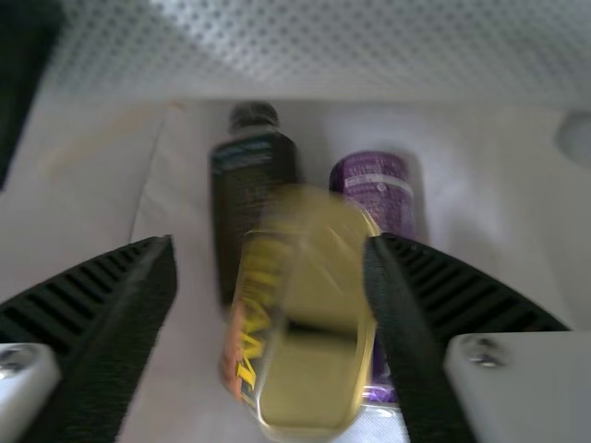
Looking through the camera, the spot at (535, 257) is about 239 millimeters away.
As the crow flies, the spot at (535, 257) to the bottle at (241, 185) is 199 millimeters.
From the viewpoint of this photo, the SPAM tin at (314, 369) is 153 millimeters away.
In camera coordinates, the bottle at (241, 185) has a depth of 232 millimeters.
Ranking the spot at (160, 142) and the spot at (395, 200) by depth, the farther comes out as the spot at (160, 142).
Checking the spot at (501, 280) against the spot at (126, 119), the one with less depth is the spot at (501, 280).
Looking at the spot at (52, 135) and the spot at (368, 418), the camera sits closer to the spot at (368, 418).
